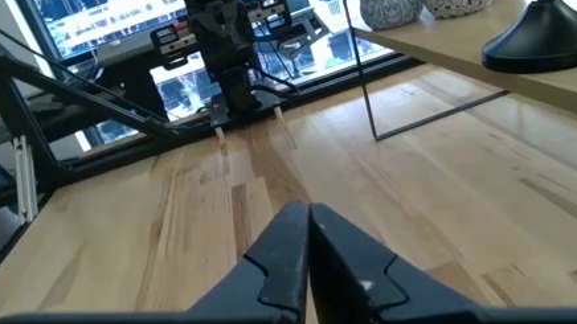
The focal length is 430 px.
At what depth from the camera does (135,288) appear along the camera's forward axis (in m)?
0.420

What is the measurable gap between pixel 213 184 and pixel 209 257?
16.7 cm

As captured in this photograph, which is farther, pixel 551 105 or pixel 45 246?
pixel 45 246

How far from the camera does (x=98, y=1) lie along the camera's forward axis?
3.454m

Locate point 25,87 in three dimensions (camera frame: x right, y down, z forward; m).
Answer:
(-0.574, -0.162, 0.901)

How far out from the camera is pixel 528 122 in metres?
0.487

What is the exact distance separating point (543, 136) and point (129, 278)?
1.498 feet

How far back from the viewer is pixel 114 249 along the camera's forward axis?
0.503 m

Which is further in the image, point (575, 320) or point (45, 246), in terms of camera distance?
point (45, 246)

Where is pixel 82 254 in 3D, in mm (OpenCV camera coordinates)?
(-252, 113, 516)

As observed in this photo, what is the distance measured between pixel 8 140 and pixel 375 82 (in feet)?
2.298

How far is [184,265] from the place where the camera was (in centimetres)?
43.3

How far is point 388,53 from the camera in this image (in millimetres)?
864

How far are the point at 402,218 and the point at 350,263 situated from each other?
1.124 ft

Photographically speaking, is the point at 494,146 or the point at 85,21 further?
the point at 85,21

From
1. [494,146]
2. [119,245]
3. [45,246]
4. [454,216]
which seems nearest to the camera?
[454,216]

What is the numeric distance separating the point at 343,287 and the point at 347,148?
1.633 feet

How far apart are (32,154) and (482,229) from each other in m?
0.715

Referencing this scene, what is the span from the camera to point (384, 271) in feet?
0.230

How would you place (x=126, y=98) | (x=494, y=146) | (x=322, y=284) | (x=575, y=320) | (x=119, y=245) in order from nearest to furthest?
(x=575, y=320) → (x=322, y=284) → (x=494, y=146) → (x=119, y=245) → (x=126, y=98)

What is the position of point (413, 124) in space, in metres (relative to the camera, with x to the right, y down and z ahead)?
(0.166, -0.050, 0.574)

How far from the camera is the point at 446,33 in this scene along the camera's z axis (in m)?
0.356

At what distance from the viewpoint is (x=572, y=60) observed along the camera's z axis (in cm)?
22.3
